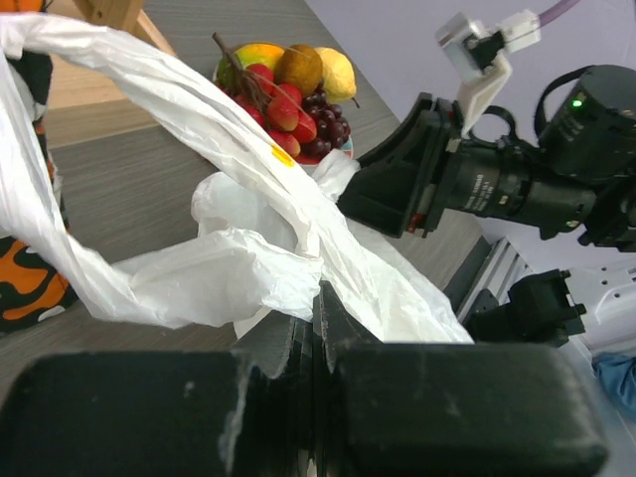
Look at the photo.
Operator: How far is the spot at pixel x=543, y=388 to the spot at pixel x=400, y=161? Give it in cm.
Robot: approx 25.9cm
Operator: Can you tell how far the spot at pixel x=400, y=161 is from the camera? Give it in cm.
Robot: It's roughly 27.8cm from the lens.
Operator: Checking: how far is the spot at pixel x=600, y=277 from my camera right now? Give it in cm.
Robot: 45.3cm, roughly.
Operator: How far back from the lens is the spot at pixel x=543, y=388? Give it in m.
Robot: Depth: 0.032m.
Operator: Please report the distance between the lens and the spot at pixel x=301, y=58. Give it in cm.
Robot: 46.5cm or so.
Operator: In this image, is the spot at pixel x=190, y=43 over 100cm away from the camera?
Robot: No
